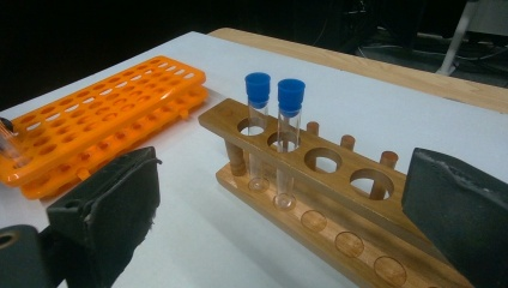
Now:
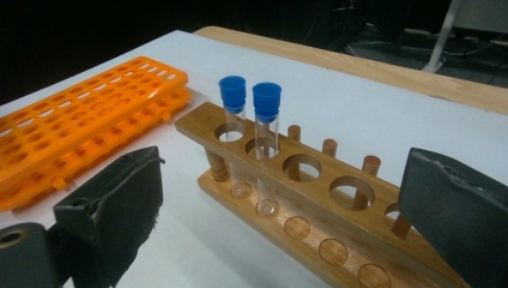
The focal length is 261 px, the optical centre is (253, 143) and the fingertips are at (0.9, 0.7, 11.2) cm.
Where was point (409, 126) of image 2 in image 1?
[423, 126]
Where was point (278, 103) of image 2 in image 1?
[301, 99]
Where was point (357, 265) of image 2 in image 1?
[373, 257]
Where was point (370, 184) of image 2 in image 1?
[389, 176]
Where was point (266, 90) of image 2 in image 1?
[291, 86]
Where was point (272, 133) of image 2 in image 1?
[294, 128]
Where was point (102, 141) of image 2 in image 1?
[123, 135]
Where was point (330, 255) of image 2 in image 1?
[346, 247]
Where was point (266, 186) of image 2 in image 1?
[284, 181]
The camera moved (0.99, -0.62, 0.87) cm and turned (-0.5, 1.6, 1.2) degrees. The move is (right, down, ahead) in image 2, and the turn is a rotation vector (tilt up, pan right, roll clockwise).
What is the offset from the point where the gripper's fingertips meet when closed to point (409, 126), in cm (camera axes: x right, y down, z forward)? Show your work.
Same point in image 1: (423, 126)
Lens distortion: small
With the camera's turn undone = (423, 126) rotated by (0.5, -1.6, -1.2) degrees = (413, 121)
Disparity in y = 121 − 126 = -5 px, too small to triangulate
Depth ≈ 29.0 cm
Right of the camera = (x − centre x) × depth / focal length = (409 − 253) × 29.0 / 261 = 17.3 cm
Down from the camera = (y − centre y) × depth / focal length = (126 − 143) × 29.0 / 261 = -1.9 cm
Offset = (right, down, depth) − fingertips = (17.3, -1.9, 29.0) − (0.9, 0.7, 11.2) = (16.4, -2.6, 17.8) cm
Would closing now pinch that exact spot? no
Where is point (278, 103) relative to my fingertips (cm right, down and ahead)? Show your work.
Same point in image 1: (301, 99)
Lens distortion: small
With the camera's turn undone = (301, 99) rotated by (0.5, -1.6, -1.2) degrees = (293, 96)
Disparity in x = 293 − 278 = 15 px
Pixels from centre = 293 − 253 = 40 px
Depth = (focal length × move right − pixels from centre × move ahead) / disparity = (261 × 0.99 − 40 × 0.87) / 15 = (258.39 − 34.8) / 15 = 223.59 / 15 = 14.9 cm
Right of the camera = (x − centre x) × depth / focal length = (278 − 253) × 14.9 / 261 = 1.4 cm
Down from the camera = (y − centre y) × depth / focal length = (103 − 143) × 14.9 / 261 = -2.3 cm
Offset = (right, down, depth) − fingertips = (1.4, -2.3, 14.9) − (0.9, 0.7, 11.2) = (0.5, -3.0, 3.7) cm
Would closing now pinch that exact spot? no
